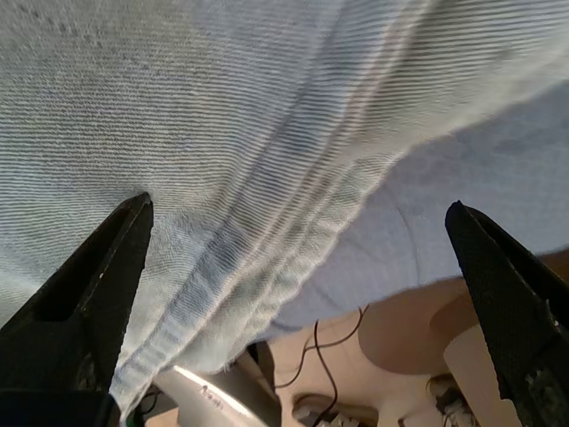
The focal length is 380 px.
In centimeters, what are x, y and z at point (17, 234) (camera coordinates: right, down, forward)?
(-8.4, 0.7, 11.5)

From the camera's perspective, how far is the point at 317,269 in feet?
0.64

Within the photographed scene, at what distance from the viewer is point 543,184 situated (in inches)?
7.07

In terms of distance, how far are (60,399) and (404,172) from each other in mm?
145

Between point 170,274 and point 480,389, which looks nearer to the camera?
point 170,274

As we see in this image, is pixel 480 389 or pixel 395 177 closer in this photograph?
pixel 395 177

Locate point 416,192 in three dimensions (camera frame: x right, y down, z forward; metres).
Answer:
(0.059, -0.009, 0.172)

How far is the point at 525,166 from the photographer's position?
17.1cm

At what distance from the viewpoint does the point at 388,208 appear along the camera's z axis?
0.576 feet

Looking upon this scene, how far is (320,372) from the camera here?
104.5cm

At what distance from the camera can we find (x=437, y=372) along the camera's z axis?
1.00m

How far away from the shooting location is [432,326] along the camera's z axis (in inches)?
37.77

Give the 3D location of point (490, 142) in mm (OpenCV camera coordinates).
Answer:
(85, -29, 160)

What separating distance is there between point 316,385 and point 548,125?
3.382ft

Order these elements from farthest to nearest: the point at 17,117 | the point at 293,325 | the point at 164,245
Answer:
the point at 293,325, the point at 164,245, the point at 17,117

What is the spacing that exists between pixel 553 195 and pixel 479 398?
76.6cm

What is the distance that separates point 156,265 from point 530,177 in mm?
168

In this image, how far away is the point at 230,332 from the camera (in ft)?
0.61

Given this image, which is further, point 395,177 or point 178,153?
point 395,177

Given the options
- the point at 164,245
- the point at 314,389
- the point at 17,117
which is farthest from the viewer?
the point at 314,389

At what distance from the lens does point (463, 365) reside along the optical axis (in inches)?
33.23

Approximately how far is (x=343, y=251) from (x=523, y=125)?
93mm
